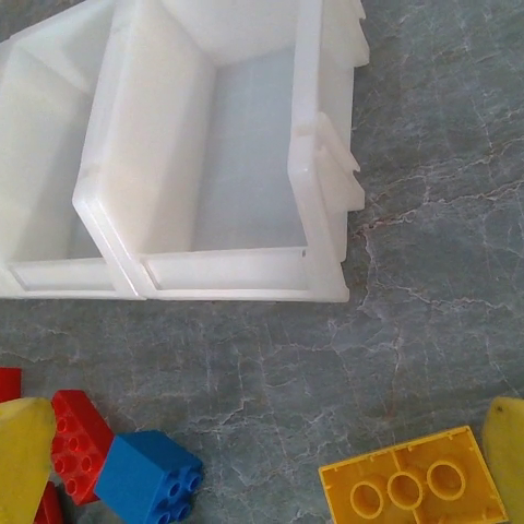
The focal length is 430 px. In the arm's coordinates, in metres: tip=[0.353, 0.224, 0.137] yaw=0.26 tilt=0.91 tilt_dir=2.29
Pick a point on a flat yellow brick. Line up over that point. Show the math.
Flat yellow brick: pixel (411, 490)
Where the gripper would land: (400, 411)
Error right in the image ≈ 0.006 m
Error up in the image ≈ -0.028 m
Image right, in the arm's axes = (cos(yaw), sin(yaw)) = (cos(0.26), sin(0.26)) = (0.966, 0.257)
Image up, in the arm's axes = (-sin(yaw), cos(yaw)) = (-0.257, 0.966)
Move = error right · image right + error up · image up = 0.006 · (0.966, 0.257) + (-0.028) · (-0.257, 0.966) = (0.013, -0.026) m
Target = tip + move = (0.353, 0.224) + (0.013, -0.026) = (0.366, 0.198) m
Distance to move = √(0.013² + (-0.026)²) = 0.029 m
Lined up already (within 0.02 m)? 0.029 ≥ 0.02, so no
